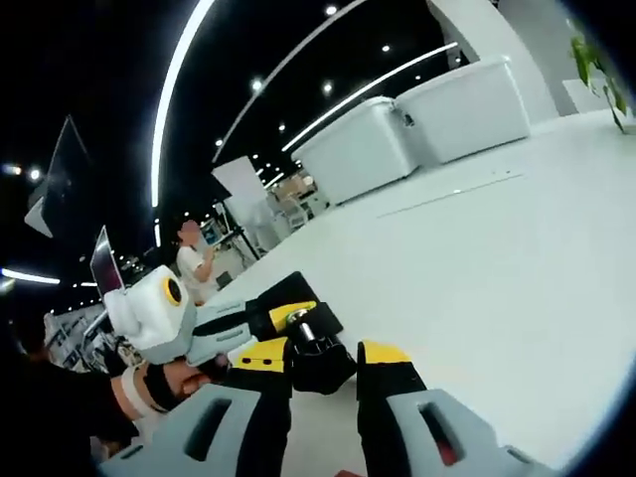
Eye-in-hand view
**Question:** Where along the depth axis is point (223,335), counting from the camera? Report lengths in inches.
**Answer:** 6.1 inches

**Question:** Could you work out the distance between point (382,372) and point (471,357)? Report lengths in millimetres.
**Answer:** 60 millimetres

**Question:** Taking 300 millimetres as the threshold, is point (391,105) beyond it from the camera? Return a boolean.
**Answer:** True

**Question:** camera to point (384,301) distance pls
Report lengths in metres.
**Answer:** 0.177 metres

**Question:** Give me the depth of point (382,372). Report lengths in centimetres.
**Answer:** 7.1 centimetres

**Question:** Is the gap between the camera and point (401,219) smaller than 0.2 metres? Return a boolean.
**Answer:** False

